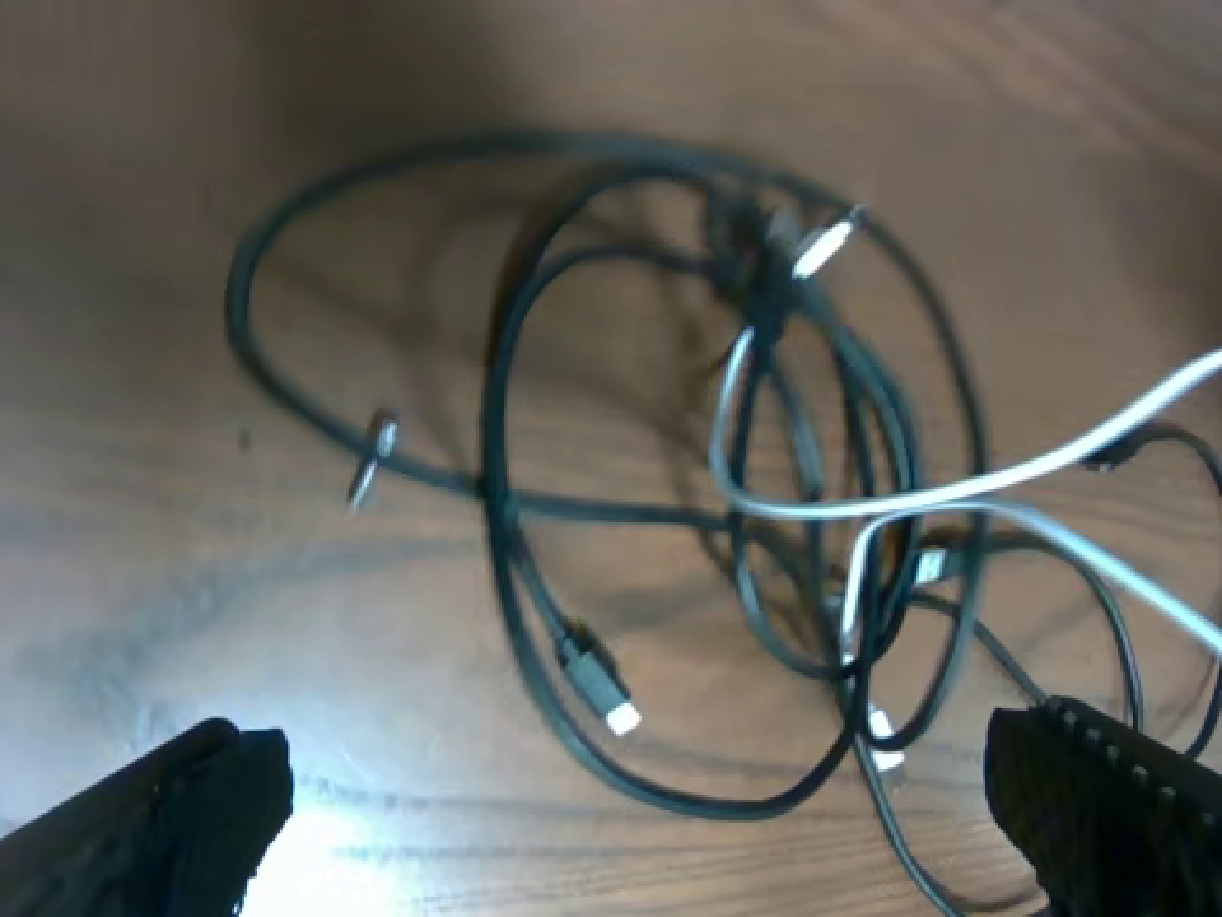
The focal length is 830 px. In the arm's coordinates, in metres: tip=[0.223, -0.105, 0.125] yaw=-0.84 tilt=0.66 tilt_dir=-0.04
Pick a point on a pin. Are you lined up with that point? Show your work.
Pin: at (385, 424)
Where the gripper would land if it went straight down: (380, 587)
Error right in the image ≈ 0.001 m
Error up in the image ≈ 0.042 m
Image right, in the arm's axes = (cos(yaw), sin(yaw)) = (cos(-0.84), sin(-0.84)) = (0.667, -0.745)
Image up, in the arm's axes = (-sin(yaw), cos(yaw)) = (0.745, 0.667)
Move = error right × image right + error up × image up = 0.001 × (0.667, -0.745) + 0.042 × (0.745, 0.667) = (0.032, 0.027) m
New position = tip + move = (0.223, -0.105) + (0.032, 0.027) = (0.255, -0.078) m
Length of the move = √(0.032² + 0.027²) = 0.042 m
Lined up (within 0.02 m)? 0.042 ≥ 0.02, so no
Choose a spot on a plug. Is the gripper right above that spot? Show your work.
Plug: at (584, 658)
Where the gripper would land if it went straight down: (380, 587)
Error right in the image ≈ 0.054 m
Error up in the image ≈ -0.023 m
Image right, in the arm's axes = (cos(yaw), sin(yaw)) = (cos(-0.84), sin(-0.84)) = (0.667, -0.745)
Image up, in the arm's axes = (-sin(yaw), cos(yaw)) = (0.745, 0.667)
Move = error right × image right + error up × image up = 0.054 × (0.667, -0.745) + (-0.023) × (0.745, 0.667) = (0.019, -0.056) m
New position = tip + move = (0.223, -0.105) + (0.019, -0.056) = (0.242, -0.161) m
Length of the move = √(0.019² + (-0.056)²) = 0.059 m
Lined up (within 0.02 m)? 0.059 ≥ 0.02, so no
